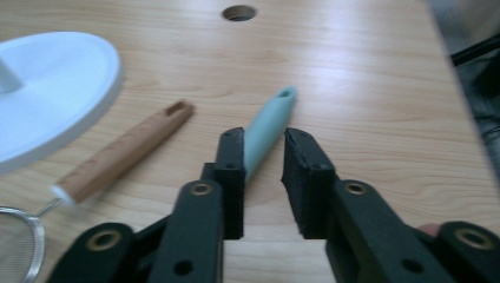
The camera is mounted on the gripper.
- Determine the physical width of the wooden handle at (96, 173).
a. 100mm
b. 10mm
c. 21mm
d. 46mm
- c
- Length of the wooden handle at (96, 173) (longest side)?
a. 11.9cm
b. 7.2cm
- a
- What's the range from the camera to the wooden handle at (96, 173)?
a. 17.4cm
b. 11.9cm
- a
